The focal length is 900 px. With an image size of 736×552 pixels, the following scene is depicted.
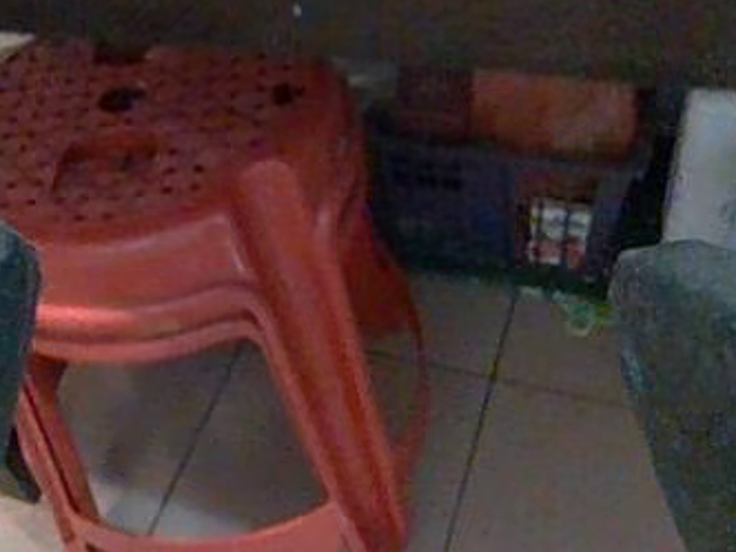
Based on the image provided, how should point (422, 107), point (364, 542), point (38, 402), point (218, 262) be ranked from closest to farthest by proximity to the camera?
1. point (218, 262)
2. point (38, 402)
3. point (364, 542)
4. point (422, 107)

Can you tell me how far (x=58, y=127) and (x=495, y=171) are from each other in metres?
0.491

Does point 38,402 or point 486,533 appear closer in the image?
point 38,402

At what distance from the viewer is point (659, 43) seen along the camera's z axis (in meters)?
0.269

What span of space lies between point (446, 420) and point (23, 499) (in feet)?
1.430

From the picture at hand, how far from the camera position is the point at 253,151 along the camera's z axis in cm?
52.5

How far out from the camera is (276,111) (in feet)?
1.798

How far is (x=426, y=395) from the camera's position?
3.034 ft

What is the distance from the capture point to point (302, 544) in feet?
2.390

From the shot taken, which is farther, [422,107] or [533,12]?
[422,107]

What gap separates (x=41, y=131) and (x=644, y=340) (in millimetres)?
527

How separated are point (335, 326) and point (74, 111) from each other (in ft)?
0.731

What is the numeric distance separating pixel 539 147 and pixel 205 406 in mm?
432

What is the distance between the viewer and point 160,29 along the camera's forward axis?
0.322 meters

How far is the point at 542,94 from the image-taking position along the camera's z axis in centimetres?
86.8

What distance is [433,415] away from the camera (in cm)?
92.8

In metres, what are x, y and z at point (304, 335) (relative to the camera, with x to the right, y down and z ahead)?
(-0.041, 0.038, 0.585)

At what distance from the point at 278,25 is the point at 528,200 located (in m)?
0.670

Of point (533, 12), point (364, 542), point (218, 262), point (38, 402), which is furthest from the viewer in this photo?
point (364, 542)

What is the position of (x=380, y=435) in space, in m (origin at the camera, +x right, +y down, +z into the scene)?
(0.008, 0.120, 0.701)

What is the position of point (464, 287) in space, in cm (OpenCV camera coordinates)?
(10.5, 1.1, 103.6)

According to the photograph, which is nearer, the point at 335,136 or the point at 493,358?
the point at 335,136

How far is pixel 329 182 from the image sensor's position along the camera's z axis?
559 mm
